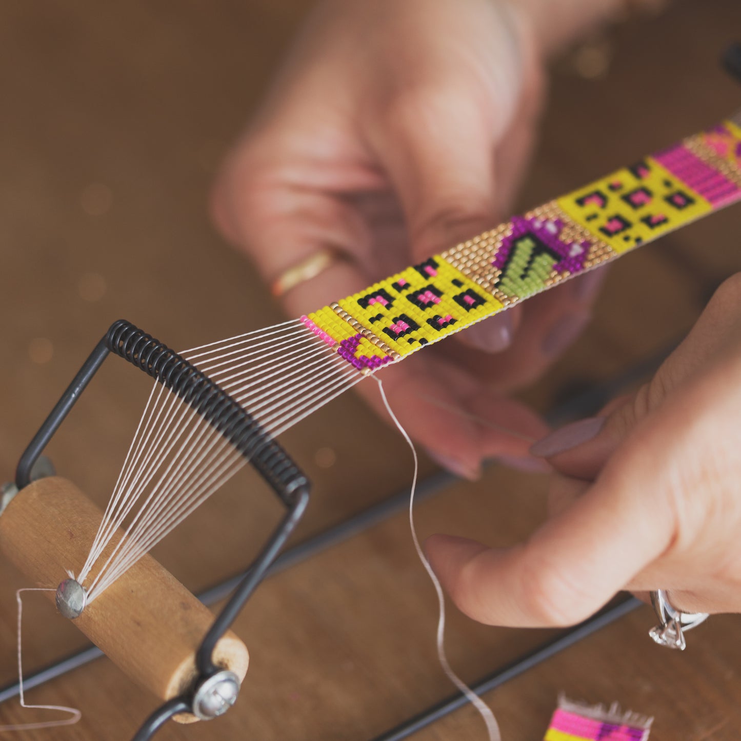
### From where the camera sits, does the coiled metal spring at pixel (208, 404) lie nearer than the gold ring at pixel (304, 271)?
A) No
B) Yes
B

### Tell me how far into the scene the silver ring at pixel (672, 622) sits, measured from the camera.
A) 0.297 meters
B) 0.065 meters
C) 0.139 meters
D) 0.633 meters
A

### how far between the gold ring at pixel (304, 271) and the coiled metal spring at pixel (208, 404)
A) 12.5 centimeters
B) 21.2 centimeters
A

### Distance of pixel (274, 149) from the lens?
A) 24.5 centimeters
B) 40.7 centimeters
B

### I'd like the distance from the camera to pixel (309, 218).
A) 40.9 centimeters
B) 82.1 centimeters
A

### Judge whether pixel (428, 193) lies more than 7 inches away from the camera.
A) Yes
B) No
A

